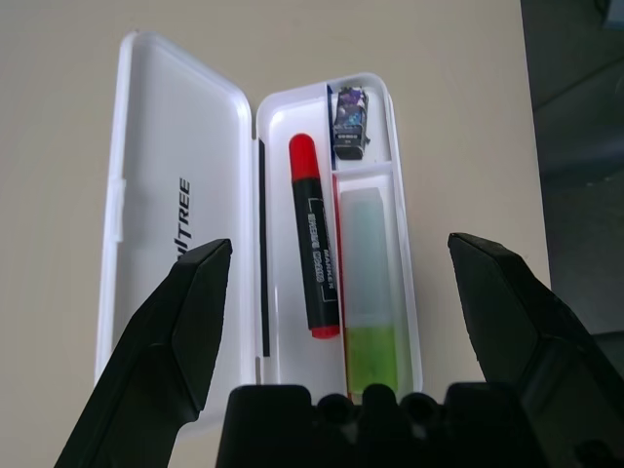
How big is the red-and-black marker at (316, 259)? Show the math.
True span ≈ 12.5 cm
Edges: (302, 133), (325, 338)
Apparent span = √((325 − 302)² + (338 − 133)²) = 206 px
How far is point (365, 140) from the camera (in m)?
0.237
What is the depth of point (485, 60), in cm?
23.0
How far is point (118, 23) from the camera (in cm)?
32.2
